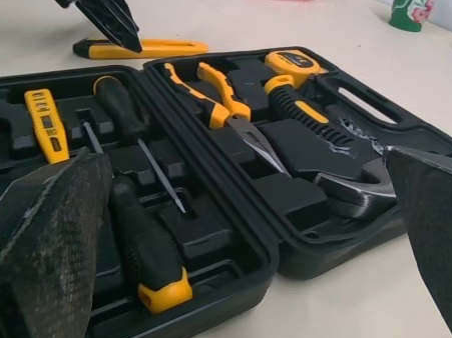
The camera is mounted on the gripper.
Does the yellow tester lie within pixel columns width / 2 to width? No.
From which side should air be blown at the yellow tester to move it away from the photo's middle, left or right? Right.
